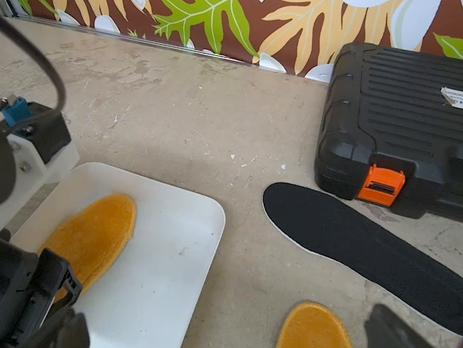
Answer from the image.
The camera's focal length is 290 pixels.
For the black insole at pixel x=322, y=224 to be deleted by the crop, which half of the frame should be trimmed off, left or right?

right

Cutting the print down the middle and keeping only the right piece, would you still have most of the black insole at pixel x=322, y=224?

yes

